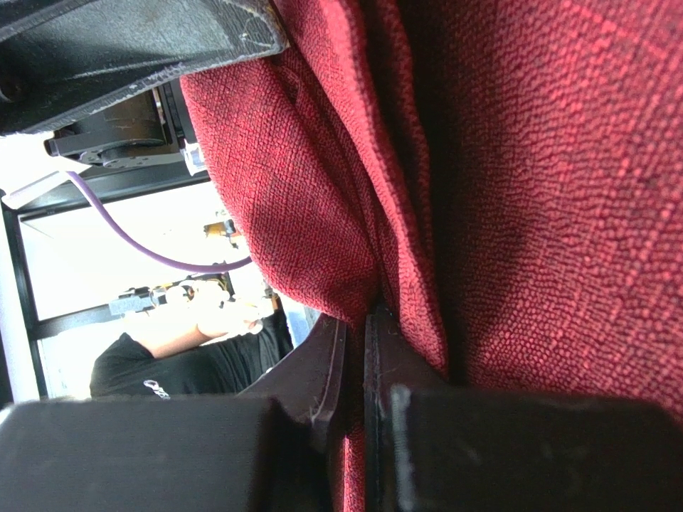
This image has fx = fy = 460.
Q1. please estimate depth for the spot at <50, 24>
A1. about 11.0 centimeters

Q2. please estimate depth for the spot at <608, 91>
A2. about 6.5 centimeters

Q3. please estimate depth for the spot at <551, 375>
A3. about 8.7 centimeters

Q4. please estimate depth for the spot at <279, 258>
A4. about 12.2 centimeters

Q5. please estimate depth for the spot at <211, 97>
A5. about 12.0 centimeters

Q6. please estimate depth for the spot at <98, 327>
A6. about 370.1 centimeters

